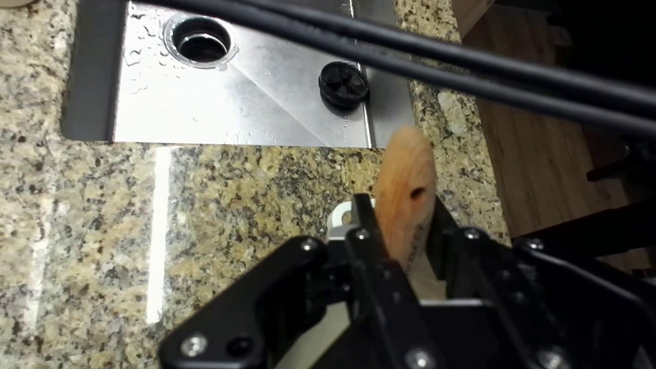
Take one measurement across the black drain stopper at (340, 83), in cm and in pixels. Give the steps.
Actual size ≈ 8.6 cm
Endpoints: (322, 68), (362, 101)
Size in the image = √((362 - 322)² + (101 - 68)²) = 52 px
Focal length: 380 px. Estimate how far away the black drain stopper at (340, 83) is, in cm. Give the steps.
Depth = focal length · actual size / size in the image = 380 · 8.6 / 52 = 62.8 cm
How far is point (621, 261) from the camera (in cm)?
157.0
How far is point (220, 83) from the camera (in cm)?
59.9
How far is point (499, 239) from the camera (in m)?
0.45
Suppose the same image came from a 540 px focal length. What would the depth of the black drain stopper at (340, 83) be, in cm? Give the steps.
Depth = focal length · actual size / size in the image = 540 · 8.6 / 52 = 89.3 cm
